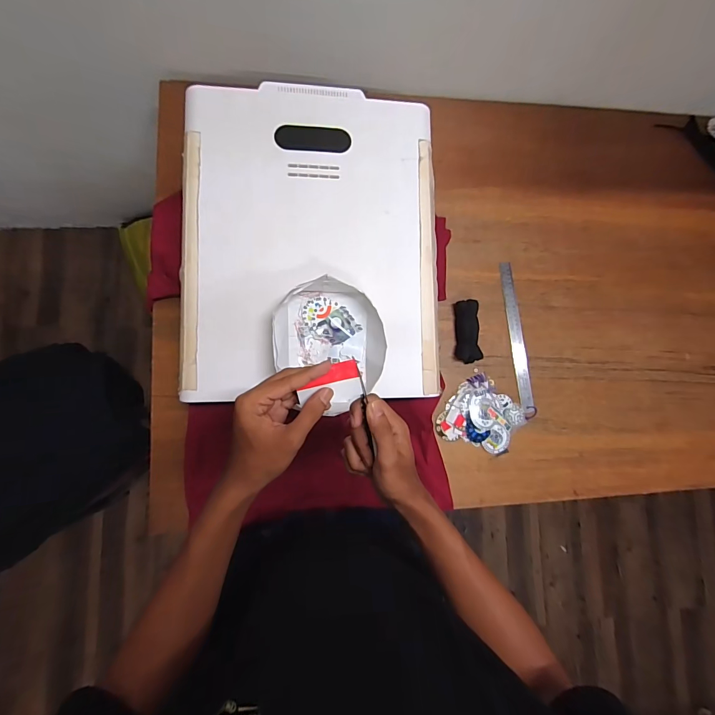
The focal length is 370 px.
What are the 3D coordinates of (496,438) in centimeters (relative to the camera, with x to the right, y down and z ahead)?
(28.9, 16.7, 77.3)

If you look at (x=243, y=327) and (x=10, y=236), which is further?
(x=10, y=236)

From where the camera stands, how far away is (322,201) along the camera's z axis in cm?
60.9

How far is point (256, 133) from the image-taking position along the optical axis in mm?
600

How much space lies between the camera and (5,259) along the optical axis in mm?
1468

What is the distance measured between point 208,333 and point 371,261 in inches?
11.06

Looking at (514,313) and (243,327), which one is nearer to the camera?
(243,327)

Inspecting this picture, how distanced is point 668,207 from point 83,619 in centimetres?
218.2

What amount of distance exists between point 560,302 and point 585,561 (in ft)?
4.58

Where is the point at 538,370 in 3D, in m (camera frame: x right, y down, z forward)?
(0.390, 0.029, 0.803)

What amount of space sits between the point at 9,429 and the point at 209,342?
0.66 m

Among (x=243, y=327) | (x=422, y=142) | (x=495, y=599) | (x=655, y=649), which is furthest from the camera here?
(x=655, y=649)

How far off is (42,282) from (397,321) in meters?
1.60

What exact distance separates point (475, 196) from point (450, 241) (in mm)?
138

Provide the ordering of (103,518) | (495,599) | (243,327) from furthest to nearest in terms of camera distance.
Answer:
(103,518), (243,327), (495,599)

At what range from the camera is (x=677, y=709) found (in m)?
1.66

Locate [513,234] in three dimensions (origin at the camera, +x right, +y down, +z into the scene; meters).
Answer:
(0.347, -0.273, 0.832)

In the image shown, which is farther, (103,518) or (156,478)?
(103,518)

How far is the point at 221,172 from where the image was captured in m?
0.59

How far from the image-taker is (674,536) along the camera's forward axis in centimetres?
167.6

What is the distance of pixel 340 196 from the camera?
0.61 meters

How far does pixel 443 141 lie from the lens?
829mm

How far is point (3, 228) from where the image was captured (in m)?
1.47
